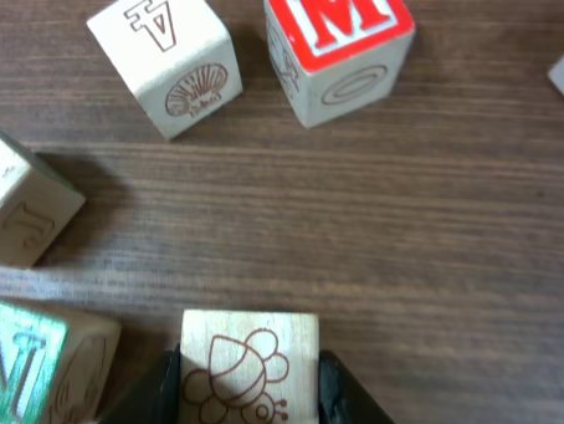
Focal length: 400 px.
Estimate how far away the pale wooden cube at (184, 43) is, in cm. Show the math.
Real span ≈ 3.1 cm
Edges: (126, 82), (219, 20)
Span in the image = √((219 - 126)² + (82 - 20)²) = 112 px
Depth = focal length · real span / span in the image = 400 · 3.1 / 112 = 11.1 cm
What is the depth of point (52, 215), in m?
0.125
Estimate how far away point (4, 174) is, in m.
0.108
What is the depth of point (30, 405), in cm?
9.3
